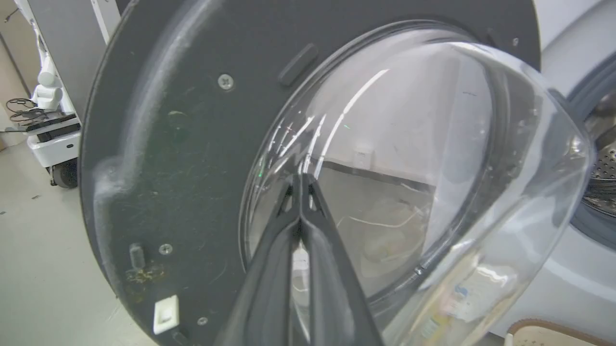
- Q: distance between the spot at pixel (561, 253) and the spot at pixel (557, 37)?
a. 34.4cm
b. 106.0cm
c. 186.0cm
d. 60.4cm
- a
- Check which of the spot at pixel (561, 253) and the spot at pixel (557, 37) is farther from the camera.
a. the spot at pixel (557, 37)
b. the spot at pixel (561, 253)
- b
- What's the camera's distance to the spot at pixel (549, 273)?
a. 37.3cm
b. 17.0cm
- a
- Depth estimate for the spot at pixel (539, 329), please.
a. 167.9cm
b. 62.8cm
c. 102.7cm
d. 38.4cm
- d
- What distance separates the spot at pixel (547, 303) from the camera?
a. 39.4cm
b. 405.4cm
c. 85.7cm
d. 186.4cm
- a
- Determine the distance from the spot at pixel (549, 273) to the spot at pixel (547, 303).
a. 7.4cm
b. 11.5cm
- a
